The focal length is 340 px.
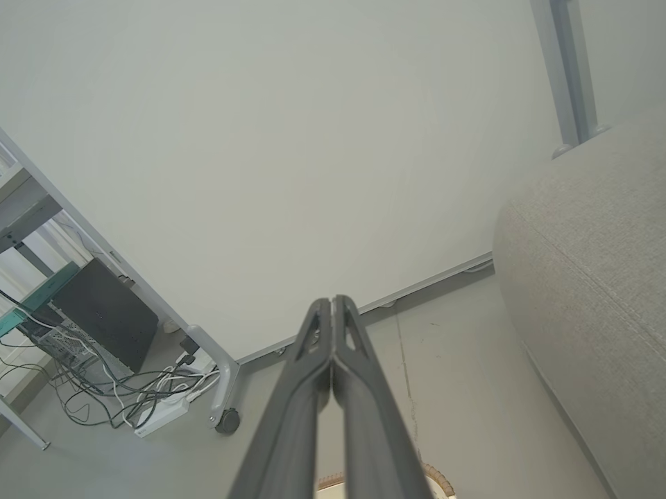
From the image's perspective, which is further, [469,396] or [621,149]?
[469,396]

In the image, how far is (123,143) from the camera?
2.122ft

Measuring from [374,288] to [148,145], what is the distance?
22.52 inches

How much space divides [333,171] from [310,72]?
184mm

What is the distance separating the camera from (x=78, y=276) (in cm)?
137.2

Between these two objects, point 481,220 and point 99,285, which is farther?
point 99,285

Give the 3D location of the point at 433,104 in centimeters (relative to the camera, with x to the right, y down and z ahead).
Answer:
(18.3, -26.6, 62.5)

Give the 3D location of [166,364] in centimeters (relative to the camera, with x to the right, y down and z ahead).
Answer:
(-67.1, 46.3, 135.5)

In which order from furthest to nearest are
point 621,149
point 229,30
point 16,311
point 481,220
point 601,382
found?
point 16,311 > point 481,220 > point 229,30 > point 621,149 > point 601,382

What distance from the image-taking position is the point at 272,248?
77.1cm

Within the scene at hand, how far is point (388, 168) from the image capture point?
68.4cm

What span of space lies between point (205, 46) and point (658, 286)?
2.189 ft

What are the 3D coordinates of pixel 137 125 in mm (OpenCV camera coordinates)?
(-370, -235, 630)

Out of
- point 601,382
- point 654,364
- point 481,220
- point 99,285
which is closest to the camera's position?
point 654,364

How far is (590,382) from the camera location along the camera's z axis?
0.927 feet

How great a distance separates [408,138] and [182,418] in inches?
38.40

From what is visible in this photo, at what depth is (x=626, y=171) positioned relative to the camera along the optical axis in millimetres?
316

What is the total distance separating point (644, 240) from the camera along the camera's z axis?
0.25 m

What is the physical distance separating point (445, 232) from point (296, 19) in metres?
0.50

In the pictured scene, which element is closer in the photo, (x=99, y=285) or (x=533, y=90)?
(x=533, y=90)

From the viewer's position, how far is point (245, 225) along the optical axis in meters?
0.74

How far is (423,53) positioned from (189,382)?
1.13 m

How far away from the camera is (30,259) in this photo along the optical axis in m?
1.31
